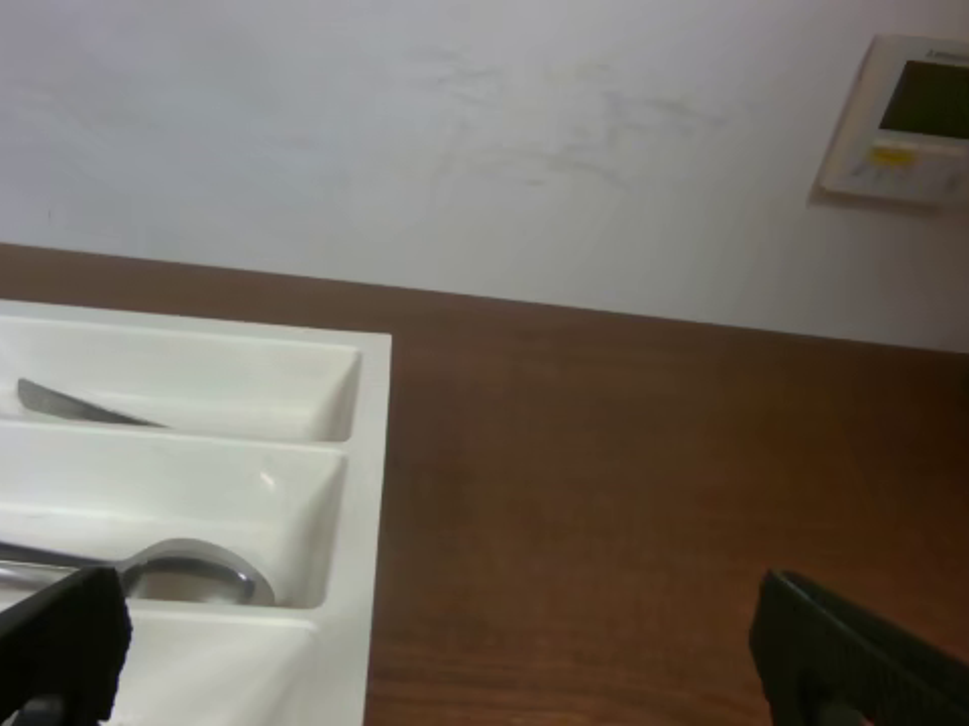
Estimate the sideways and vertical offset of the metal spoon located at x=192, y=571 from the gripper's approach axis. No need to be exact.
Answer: 11 centimeters left; 14 centimeters down
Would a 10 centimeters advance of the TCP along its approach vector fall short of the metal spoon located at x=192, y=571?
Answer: yep
